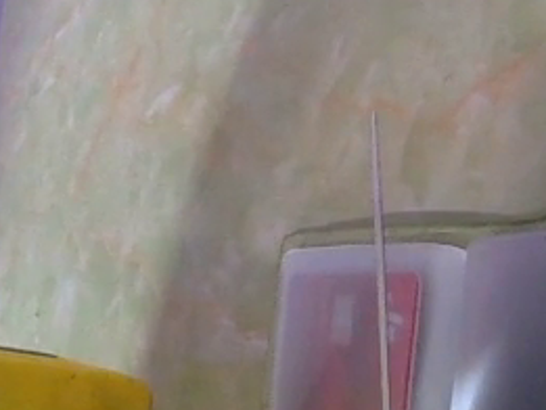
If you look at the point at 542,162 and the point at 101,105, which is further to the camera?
the point at 101,105

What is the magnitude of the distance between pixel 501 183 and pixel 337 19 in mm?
82

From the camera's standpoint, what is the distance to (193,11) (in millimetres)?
305

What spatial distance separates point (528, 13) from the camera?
161 mm

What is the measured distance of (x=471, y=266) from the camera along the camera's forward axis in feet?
0.493

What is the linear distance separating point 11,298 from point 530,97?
0.348 m

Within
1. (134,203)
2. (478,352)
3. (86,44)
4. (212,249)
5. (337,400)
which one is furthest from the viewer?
(86,44)

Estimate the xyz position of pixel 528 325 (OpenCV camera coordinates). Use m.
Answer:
(0.043, 0.020, 0.134)

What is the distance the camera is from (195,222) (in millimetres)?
272

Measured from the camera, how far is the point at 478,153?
16.6 centimetres

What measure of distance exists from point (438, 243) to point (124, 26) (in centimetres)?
24.0

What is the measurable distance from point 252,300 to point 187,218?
2.21 inches

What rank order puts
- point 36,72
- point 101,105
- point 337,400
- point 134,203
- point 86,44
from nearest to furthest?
point 337,400, point 134,203, point 101,105, point 86,44, point 36,72

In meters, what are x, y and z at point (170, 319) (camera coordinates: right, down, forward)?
(-0.034, 0.038, 0.277)

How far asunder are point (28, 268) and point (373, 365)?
0.296m

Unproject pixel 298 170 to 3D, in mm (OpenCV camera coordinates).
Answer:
(7, -9, 224)

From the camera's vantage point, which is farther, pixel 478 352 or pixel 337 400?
pixel 337 400

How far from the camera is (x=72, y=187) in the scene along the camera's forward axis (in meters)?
0.388

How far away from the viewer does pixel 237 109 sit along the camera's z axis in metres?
0.262

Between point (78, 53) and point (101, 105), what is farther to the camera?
point (78, 53)

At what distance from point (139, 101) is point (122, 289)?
0.076m

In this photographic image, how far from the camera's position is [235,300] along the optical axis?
24.1 centimetres

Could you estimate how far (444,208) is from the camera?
0.171 meters
